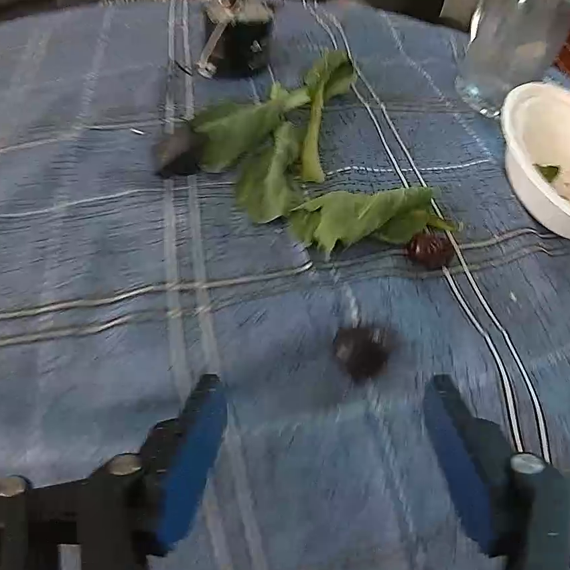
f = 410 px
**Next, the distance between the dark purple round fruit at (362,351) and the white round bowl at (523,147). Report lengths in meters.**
About 0.198 meters

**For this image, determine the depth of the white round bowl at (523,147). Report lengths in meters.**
About 0.265 meters

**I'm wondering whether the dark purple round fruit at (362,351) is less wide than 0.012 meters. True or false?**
False

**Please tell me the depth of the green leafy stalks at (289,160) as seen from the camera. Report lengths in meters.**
About 0.244 meters

